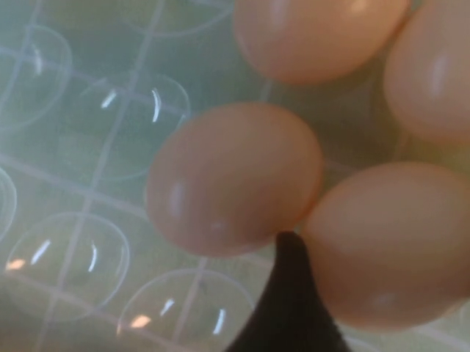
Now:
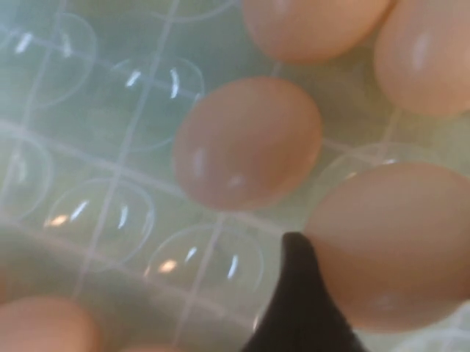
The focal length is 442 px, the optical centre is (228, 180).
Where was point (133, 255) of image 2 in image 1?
[103, 302]
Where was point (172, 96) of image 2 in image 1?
[153, 119]
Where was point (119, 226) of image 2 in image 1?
[89, 269]
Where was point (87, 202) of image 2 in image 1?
[53, 238]
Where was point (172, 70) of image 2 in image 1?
[154, 90]
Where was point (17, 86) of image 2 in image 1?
out of view
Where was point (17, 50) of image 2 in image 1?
out of view
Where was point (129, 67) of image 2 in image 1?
[106, 86]
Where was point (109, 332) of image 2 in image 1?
out of view
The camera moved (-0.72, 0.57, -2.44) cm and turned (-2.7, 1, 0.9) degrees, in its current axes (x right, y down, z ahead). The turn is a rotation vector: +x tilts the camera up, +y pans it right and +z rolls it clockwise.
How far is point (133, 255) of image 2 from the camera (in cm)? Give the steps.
Same point in image 1: (103, 302)
Lens distortion: small
Without the rotation = (103, 302) rotated by (2.7, -1, -0.9) degrees = (98, 282)
Parallax in x = 98 - 133 = -35 px
Pixels from centre = 98 - 228 = -130 px
Depth = (focal length × move right - pixels from centre × move ahead) / parallax = (442 × (-0.72) - (-130) × (-2.44)) / (-35) = (-318.24 - 317.2) / (-35) = -635.44 / (-35) = 18.2 cm
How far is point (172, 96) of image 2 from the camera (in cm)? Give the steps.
Same point in image 1: (153, 119)
Lens distortion: small
Without the rotation = (153, 119) rotated by (2.7, -1, -0.9) degrees = (143, 99)
Parallax in x = 143 - 172 = -29 px
Pixels from centre = 143 - 228 = -85 px
Depth = (focal length × move right - pixels from centre × move ahead) / parallax = (442 × (-0.72) - (-85) × (-2.44)) / (-29) = (-318.24 - 207.4) / (-29) = -525.64 / (-29) = 18.1 cm
